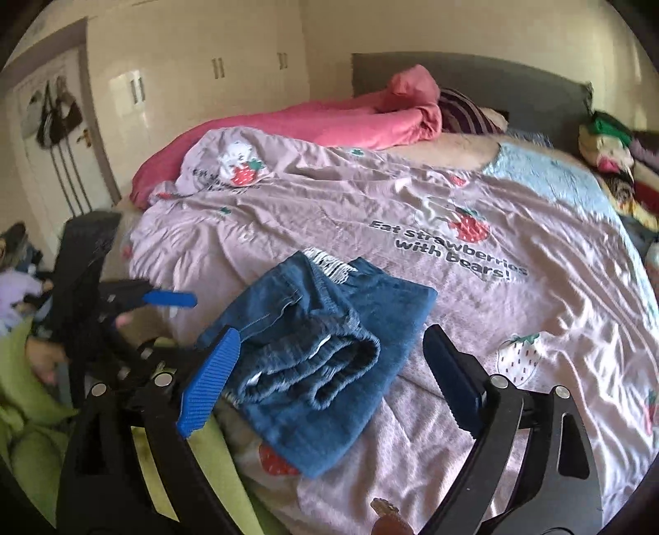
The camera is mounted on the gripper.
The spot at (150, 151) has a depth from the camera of 1.628 metres.
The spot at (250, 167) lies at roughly 0.662 metres from the camera.
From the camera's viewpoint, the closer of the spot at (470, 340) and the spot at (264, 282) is the spot at (470, 340).
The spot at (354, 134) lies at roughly 0.819 metres from the camera.
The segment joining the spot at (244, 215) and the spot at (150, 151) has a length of 1.955 metres.
